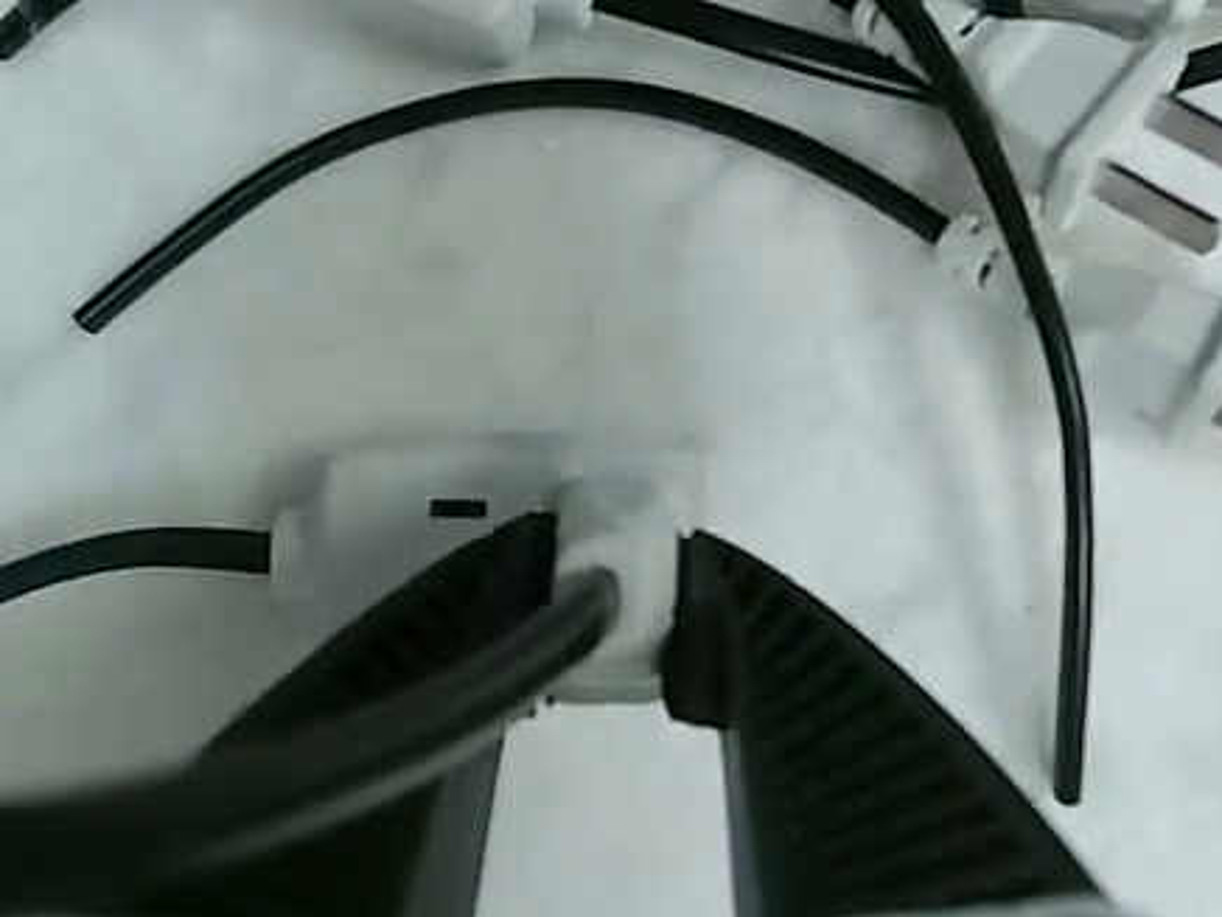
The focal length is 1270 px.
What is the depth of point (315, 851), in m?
0.089
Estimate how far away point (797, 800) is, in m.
0.096
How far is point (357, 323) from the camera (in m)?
0.175
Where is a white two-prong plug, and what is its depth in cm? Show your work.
Pixel: (1077, 93)
Opposite edges: (1075, 224), (1106, 33)
Size in the image = √((1106 - 1075)² + (224 - 33)²) = 193 px
Physical size ≈ 2.5 cm
Distance = focal length · physical size / size in the image = 1270 · 2.5 / 193 = 16.5 cm
